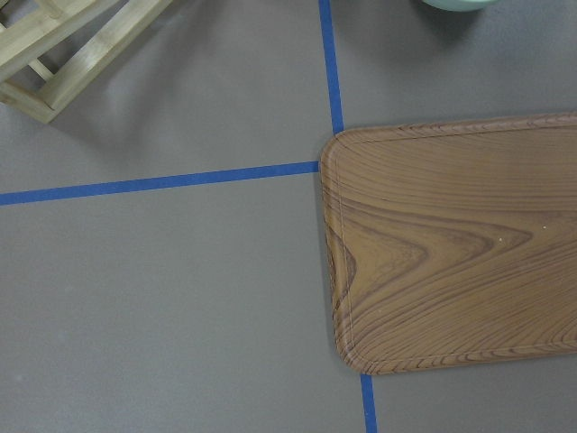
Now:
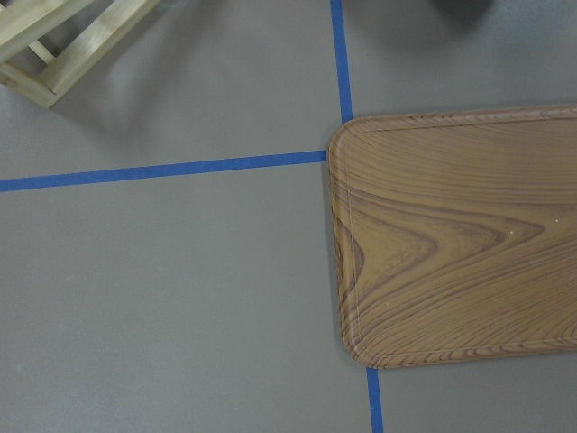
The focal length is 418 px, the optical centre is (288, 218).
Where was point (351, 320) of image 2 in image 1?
[344, 327]
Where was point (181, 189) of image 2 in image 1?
[177, 201]
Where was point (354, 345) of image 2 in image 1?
[347, 351]
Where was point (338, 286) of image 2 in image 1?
[331, 294]
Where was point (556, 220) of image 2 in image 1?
[544, 227]
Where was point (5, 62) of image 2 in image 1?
[5, 81]
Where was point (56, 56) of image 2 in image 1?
[54, 73]
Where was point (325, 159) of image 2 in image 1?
[317, 169]
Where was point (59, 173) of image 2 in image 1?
[57, 186]
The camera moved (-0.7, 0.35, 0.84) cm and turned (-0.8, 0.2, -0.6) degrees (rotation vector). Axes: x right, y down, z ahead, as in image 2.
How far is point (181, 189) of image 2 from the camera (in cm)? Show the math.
In image 1: (177, 201)
Lens distortion: small
With the camera's turn undone = (177, 201) rotated by (0.8, -0.2, 0.6) degrees = (176, 194)
Shift in x = 176 - 181 = -5 px, too small to triangulate
Depth by eye ≈ 36.6 cm
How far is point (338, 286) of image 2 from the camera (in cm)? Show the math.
In image 1: (331, 294)
Lens distortion: small
With the camera's turn undone = (331, 294) rotated by (0.8, -0.2, 0.6) degrees = (329, 288)
Shift in x = 329 - 338 = -9 px, too small to triangulate
Depth by eye ≈ 36.5 cm
